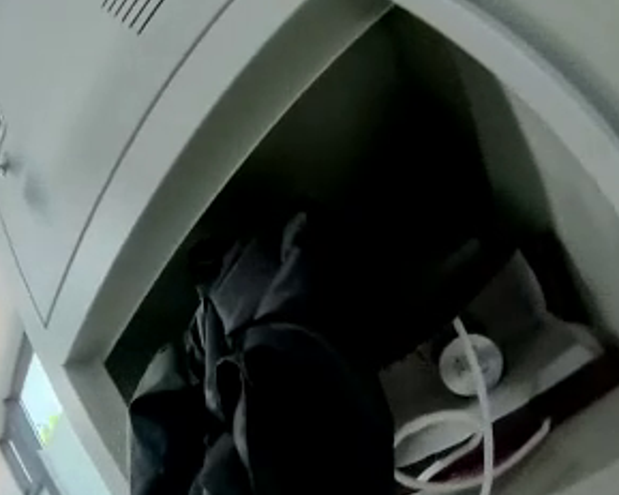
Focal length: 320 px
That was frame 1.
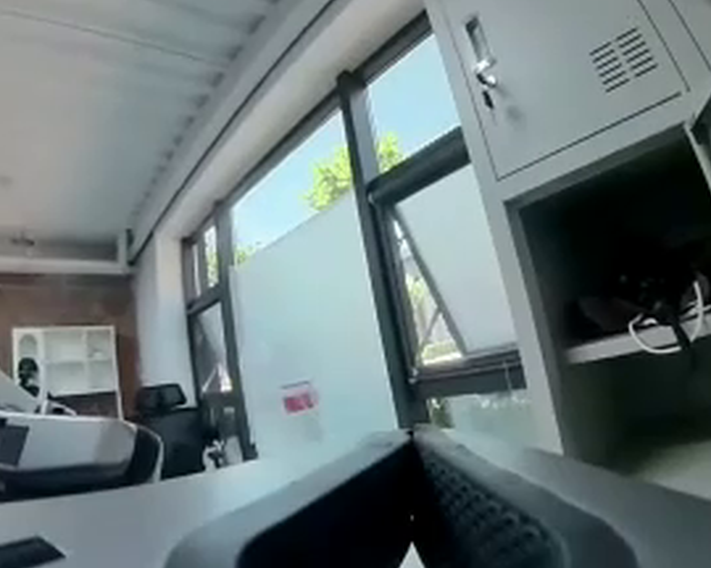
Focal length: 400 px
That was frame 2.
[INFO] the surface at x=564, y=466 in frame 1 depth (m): 0.116
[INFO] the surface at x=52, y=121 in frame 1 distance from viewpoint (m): 0.165
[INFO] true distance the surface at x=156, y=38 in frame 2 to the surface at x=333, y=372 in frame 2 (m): 1.902
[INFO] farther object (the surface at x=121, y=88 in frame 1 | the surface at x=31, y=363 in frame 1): surface at x=31, y=363 in frame 1
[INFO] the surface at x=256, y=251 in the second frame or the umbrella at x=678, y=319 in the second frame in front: umbrella at x=678, y=319 in the second frame
